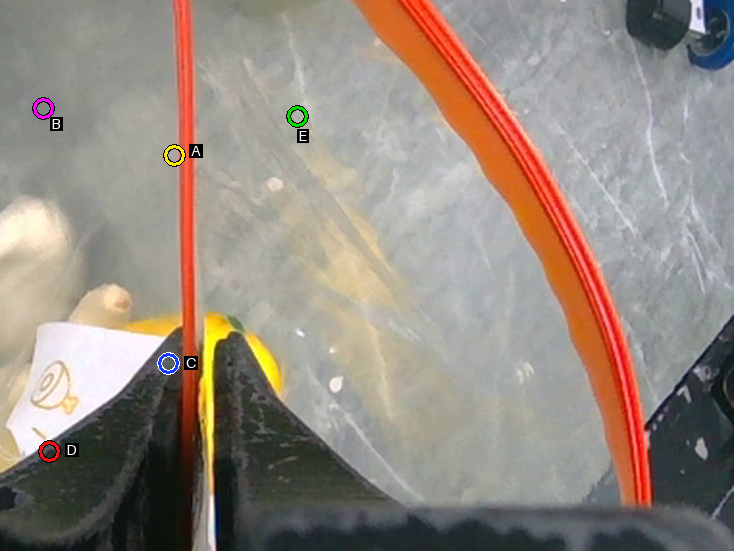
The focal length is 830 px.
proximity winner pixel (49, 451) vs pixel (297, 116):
pixel (49, 451)
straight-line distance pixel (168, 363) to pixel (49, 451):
0.035 meters
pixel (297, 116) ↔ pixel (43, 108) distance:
0.117 meters
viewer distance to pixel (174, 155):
0.346 meters
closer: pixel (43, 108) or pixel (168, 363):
pixel (168, 363)
